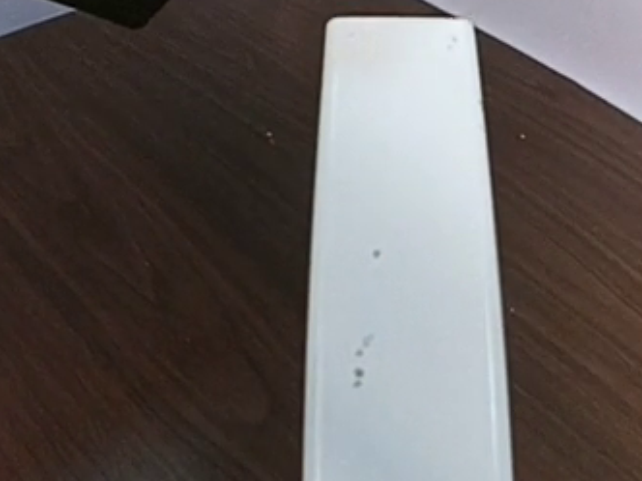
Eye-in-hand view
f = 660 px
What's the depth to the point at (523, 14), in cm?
About 59.2cm

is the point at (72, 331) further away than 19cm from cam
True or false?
True

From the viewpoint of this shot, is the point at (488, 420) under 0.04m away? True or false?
False

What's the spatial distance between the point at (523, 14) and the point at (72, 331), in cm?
About 50.0cm

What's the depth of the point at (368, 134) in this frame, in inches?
About 4.3in

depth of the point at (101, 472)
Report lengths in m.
About 0.256m

